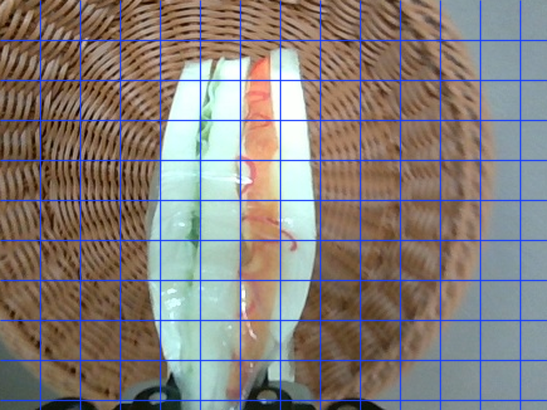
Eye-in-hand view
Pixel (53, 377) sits 273 millimetres from the camera.
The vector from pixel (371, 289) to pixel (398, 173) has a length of 72 millimetres.
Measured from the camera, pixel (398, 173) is 289 millimetres away.
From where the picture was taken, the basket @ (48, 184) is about 302 millimetres away.
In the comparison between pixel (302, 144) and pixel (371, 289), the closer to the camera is pixel (302, 144).
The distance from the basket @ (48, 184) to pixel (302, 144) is 209 millimetres.
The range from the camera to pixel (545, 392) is 324 millimetres.
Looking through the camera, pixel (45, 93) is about 286 millimetres away.
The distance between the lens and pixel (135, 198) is 296 millimetres.
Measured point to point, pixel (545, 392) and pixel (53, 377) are 310 millimetres apart.
